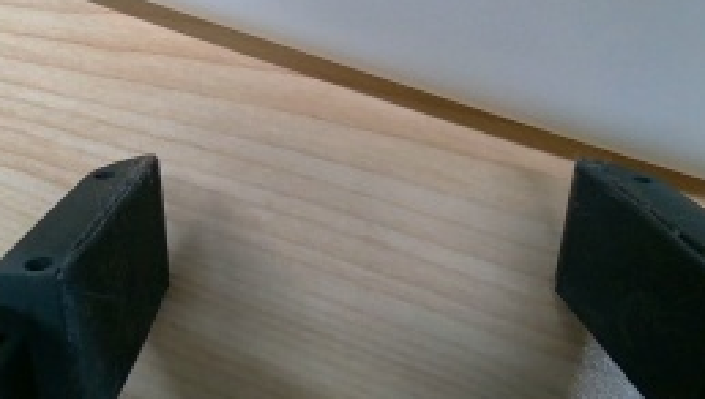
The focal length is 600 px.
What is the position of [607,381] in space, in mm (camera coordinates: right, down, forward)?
(42, 30, 101)

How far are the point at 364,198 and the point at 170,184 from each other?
0.121ft

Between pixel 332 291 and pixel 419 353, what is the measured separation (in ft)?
0.06

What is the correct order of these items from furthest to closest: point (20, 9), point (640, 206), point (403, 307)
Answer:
point (20, 9) → point (403, 307) → point (640, 206)

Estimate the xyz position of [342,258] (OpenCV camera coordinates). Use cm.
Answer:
(-0.2, 1.0, 10.7)

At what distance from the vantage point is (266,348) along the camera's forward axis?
9.9cm

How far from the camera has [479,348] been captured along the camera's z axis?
0.334ft

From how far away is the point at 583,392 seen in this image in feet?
0.33

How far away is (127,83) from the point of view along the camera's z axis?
12.1 cm

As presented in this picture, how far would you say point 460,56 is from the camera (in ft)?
0.34

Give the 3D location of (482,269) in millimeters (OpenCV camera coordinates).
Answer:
(23, 12, 108)

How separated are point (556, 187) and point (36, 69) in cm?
10.9

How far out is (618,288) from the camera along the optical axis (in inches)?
3.21

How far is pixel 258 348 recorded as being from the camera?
0.10 metres

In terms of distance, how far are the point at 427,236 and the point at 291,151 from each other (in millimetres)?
31

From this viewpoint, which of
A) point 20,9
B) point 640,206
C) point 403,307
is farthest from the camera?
point 20,9

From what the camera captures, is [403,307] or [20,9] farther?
[20,9]

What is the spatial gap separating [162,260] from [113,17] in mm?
63

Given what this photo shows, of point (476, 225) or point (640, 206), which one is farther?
point (476, 225)

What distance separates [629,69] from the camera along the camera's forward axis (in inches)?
3.95

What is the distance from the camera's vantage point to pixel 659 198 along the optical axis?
0.08 metres
